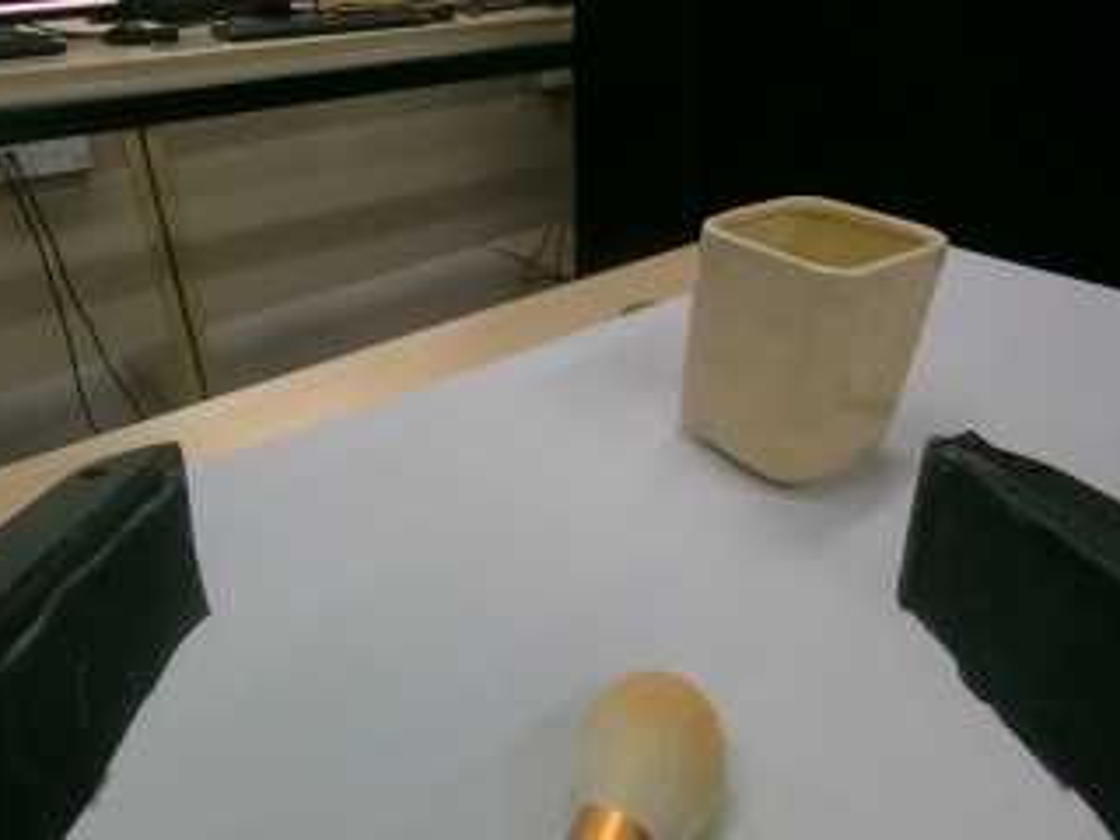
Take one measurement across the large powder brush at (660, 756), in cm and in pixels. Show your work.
Real span ≈ 4.2 cm
Edge pixels: (575, 756), (726, 756)
Apparent span = 726 - 575 = 151 px
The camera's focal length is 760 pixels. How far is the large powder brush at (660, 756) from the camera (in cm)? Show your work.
Distance from the camera = focal length · real span / apparent span = 760 · 4.2 / 151 = 21.1 cm
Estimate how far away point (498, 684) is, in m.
0.263
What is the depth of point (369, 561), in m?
0.316
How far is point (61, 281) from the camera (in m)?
1.287
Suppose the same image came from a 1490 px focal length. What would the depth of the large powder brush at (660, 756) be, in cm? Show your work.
Distance from the camera = focal length · real span / apparent span = 1490 · 4.2 / 151 = 41.4 cm
